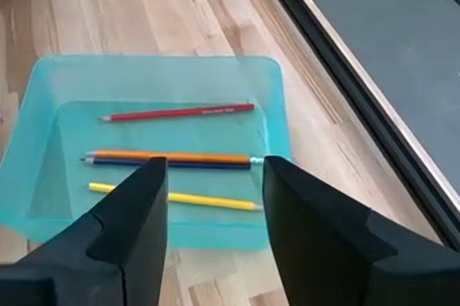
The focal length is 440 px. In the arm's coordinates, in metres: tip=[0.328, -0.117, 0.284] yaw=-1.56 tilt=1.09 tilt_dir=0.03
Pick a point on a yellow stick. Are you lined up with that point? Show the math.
Yellow stick: pixel (234, 204)
Where the gripper would land, going straight down: below the image
Offset right in the image ≈ 0.034 m
Offset up in the image ≈ 0.148 m
Image right, in the arm's axes = (cos(yaw), sin(yaw)) = (cos(-1.56), sin(-1.56)) = (0.011, -1.000)
Image up, in the arm's axes = (-sin(yaw), cos(yaw)) = (1.000, 0.011)
Move = offset right * image right + offset up * image up = 0.034 * (0.011, -1.000) + 0.148 * (1.000, 0.011) = (0.148, -0.032) m
Goal = tip + move = (0.328, -0.117) + (0.148, -0.032) = (0.476, -0.149) m
Distance to move = sqrt(0.148^2 + (-0.032)^2) = 0.151 m
Lined up (within 0.02 m)? 0.151 >= 0.02, so no
